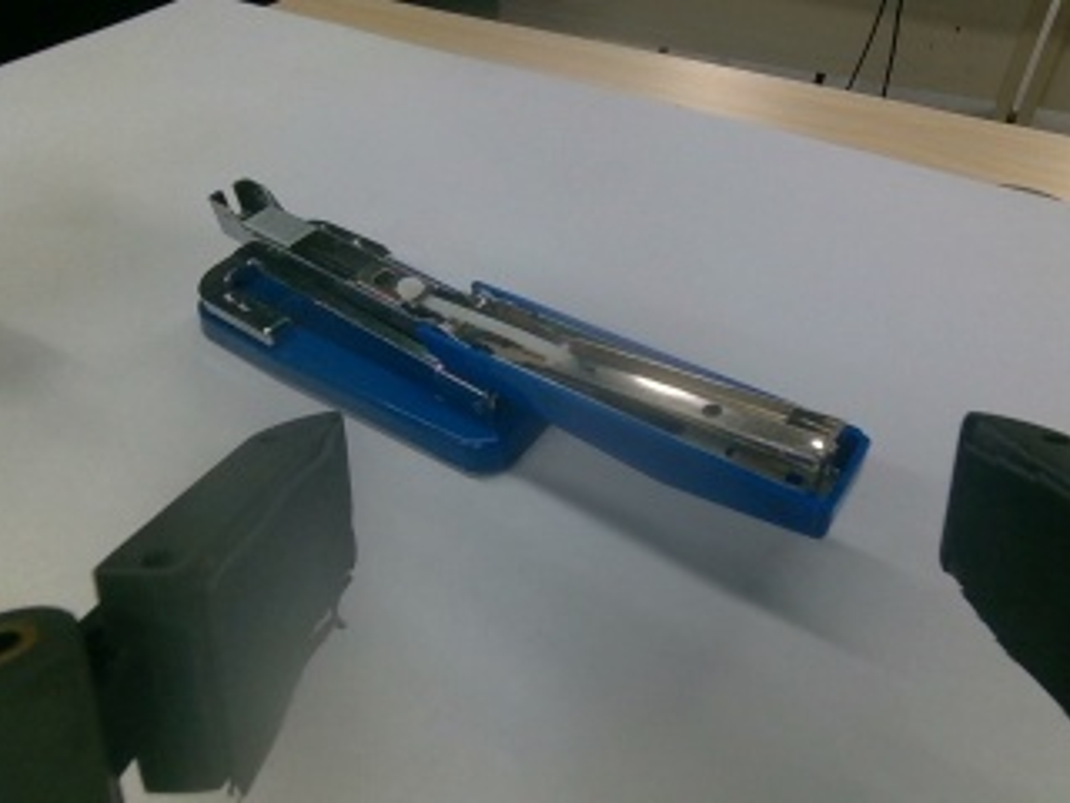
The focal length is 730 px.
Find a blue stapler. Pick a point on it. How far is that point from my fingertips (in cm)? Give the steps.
Where the fingertips would meet: at (637, 456), depth ~ 11.2 cm
Blue stapler: at (459, 366), depth ~ 19.0 cm
Ahead = object depth - fingertip depth = 19.0 - 11.2 = 7.8 cm
Right of the fingertips ~ -4.0 cm
Down from the fingertips ~ -1.8 cm
Total distance = sqrt(ahead**2 + right**2 + down**2) = sqrt(7.8**2 + (-4.0)**2 + (-1.8)**2) = 8.9 cm
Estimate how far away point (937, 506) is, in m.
0.181
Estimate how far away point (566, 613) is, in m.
0.167
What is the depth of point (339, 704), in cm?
15.6
